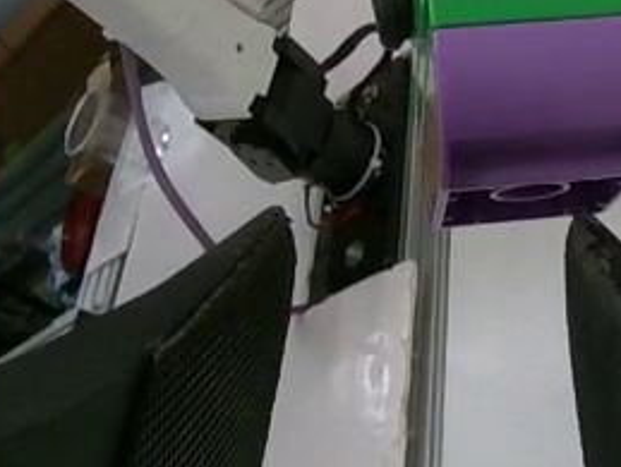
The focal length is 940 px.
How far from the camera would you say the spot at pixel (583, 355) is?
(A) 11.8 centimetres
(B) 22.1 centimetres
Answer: A
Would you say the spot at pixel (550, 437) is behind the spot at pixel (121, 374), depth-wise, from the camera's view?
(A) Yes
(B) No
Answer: A
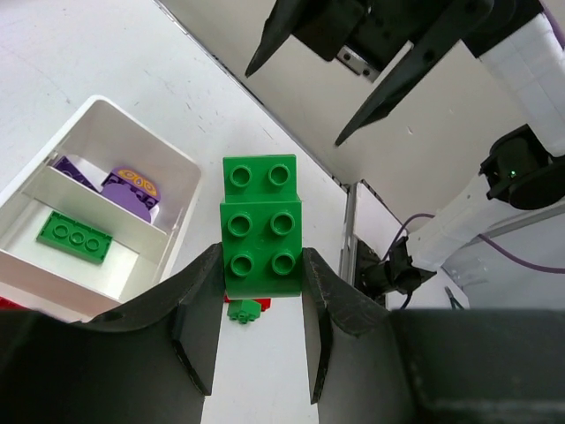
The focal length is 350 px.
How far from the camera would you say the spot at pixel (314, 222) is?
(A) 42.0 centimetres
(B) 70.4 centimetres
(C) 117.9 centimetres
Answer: B
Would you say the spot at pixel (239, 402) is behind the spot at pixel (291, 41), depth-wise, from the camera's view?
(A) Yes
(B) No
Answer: B
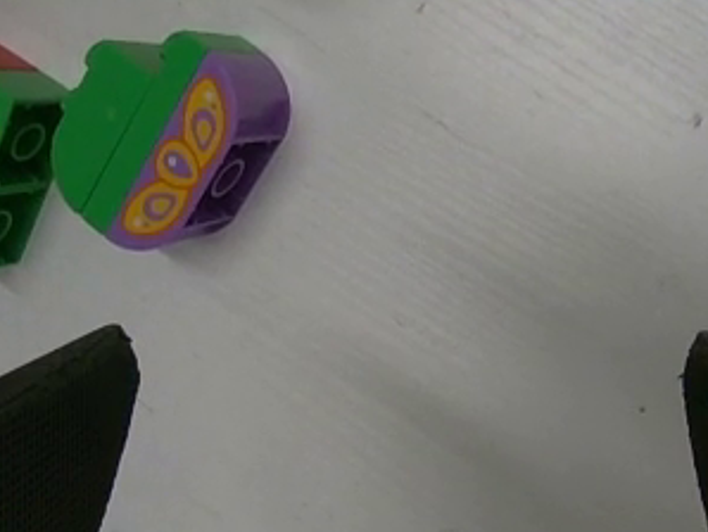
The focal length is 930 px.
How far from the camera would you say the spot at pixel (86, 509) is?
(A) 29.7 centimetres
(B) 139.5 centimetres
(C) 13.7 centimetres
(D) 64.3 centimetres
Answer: C
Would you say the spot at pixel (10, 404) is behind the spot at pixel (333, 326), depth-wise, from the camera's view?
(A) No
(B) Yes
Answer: A
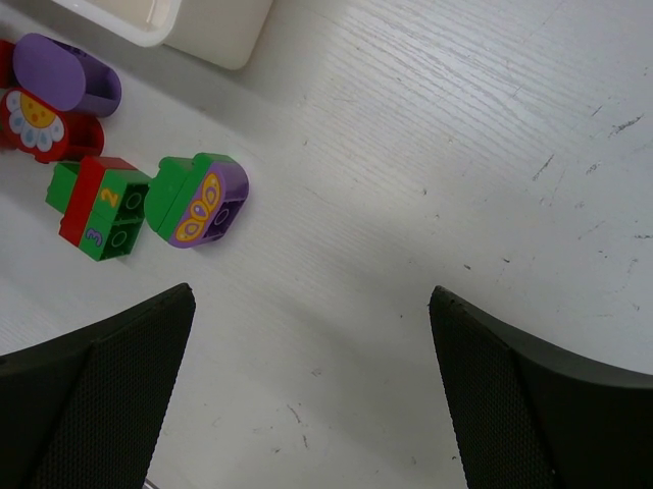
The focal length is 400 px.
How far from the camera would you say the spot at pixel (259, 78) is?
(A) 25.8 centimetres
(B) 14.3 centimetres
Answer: A
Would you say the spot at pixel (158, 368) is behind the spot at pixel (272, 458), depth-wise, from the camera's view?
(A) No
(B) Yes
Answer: A
